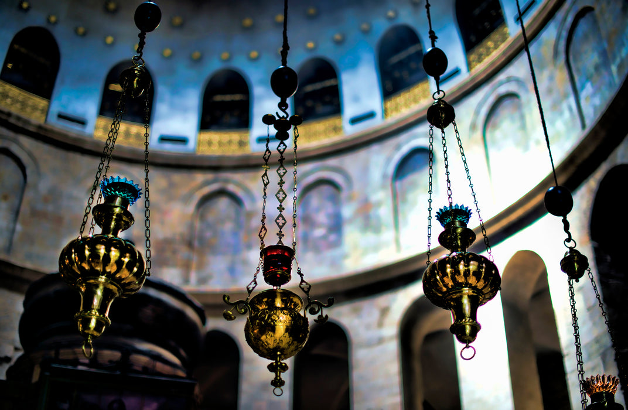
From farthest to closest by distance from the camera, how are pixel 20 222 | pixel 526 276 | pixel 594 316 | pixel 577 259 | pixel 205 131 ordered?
pixel 205 131 → pixel 20 222 → pixel 526 276 → pixel 594 316 → pixel 577 259

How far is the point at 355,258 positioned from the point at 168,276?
320 centimetres

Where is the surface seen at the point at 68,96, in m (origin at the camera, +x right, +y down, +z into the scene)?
(-4.53, -1.99, 12.73)

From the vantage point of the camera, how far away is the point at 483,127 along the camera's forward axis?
10.6 metres

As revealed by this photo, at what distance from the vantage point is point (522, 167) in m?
9.68

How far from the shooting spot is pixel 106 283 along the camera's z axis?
3.64 m

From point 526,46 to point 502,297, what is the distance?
451 centimetres

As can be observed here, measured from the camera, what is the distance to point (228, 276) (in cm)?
1195

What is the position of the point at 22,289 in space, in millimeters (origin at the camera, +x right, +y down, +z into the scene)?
(-4433, 1288, 10500)

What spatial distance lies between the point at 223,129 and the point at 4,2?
452 centimetres

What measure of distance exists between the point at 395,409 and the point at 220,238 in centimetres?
449

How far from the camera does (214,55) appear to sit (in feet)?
45.0

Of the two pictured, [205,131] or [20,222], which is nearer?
[20,222]

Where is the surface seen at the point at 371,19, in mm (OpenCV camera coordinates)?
(1087, -3494, 13008)

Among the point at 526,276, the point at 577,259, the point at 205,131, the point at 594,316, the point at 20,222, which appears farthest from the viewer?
the point at 205,131

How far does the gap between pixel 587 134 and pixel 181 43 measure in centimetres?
859

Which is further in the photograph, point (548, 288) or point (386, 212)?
point (386, 212)

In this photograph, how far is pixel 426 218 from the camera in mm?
10820

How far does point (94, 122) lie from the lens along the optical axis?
12.7 metres

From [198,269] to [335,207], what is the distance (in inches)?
103

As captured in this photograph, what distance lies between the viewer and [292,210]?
41.8 ft

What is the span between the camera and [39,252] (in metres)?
11.1

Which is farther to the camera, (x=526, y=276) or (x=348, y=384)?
(x=348, y=384)
